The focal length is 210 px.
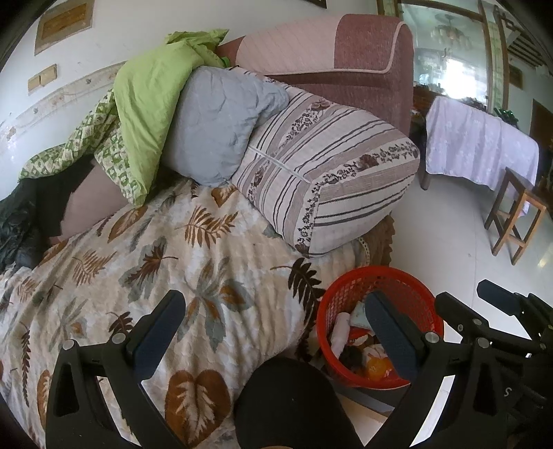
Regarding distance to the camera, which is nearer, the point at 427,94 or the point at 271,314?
the point at 271,314

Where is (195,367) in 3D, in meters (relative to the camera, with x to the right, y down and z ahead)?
(-0.110, 0.188, 0.232)

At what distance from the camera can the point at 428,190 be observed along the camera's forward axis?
1.384 m

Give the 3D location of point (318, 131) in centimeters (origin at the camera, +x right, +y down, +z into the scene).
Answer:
(9.4, -21.8, 42.9)

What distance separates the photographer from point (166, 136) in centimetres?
56.3

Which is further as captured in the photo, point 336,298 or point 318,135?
point 318,135

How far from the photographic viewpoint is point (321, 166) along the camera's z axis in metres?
0.360

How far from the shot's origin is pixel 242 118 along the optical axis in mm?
514

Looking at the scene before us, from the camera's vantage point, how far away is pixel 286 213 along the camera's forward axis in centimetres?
37.2

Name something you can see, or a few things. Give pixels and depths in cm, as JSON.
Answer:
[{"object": "striped pillow", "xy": [328, 180], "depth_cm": 32.8}, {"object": "grey cushion", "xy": [218, 128], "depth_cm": 53.8}, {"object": "basket", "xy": [373, 271], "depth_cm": 33.3}, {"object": "leaf-print blanket", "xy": [194, 276], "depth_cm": 35.8}, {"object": "green quilt", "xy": [152, 104], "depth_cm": 45.6}]

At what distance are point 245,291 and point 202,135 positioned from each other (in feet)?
1.541

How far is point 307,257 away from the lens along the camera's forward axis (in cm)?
37.2

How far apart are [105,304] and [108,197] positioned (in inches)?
17.95

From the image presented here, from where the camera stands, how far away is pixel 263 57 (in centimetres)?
53.9

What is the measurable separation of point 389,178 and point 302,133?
240 mm

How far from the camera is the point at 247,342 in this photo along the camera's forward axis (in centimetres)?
27.6

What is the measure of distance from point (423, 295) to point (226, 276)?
34.2 cm

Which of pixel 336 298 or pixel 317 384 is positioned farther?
pixel 336 298
